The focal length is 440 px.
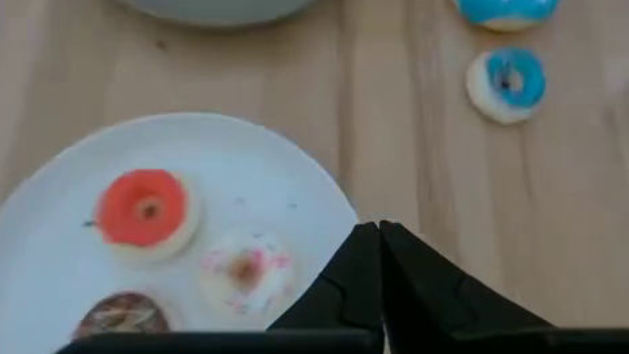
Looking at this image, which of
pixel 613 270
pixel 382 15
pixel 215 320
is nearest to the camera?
pixel 215 320

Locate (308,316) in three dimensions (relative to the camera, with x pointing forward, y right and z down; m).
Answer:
(0.063, -0.001, 0.020)

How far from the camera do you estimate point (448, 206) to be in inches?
10.47

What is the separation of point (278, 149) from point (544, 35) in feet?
0.722

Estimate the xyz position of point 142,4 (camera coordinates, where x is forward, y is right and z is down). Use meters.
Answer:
(0.277, -0.110, -0.110)

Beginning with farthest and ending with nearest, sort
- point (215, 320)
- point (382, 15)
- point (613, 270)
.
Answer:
point (382, 15)
point (613, 270)
point (215, 320)

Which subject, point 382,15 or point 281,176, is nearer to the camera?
point 281,176

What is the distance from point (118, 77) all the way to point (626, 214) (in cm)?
33.7

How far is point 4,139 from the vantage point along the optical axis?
10.17 inches

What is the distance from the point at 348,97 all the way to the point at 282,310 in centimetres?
13.7

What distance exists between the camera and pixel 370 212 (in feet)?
0.856

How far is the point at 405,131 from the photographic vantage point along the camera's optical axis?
279 mm

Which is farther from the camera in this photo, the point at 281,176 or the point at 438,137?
the point at 438,137

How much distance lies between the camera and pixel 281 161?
0.825 ft

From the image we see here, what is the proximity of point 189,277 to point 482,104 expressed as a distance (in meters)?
0.207

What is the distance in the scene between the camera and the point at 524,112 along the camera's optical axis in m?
0.277

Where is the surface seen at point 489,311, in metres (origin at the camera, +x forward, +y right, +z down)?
(0.063, 0.025, 0.019)

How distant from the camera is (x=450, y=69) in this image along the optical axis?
0.971ft

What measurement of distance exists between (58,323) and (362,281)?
211 millimetres

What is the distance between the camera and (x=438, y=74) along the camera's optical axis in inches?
11.58

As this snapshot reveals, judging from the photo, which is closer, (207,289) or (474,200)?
(207,289)

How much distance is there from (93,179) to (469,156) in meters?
0.224

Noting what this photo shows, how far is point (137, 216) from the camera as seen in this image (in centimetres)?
22.9
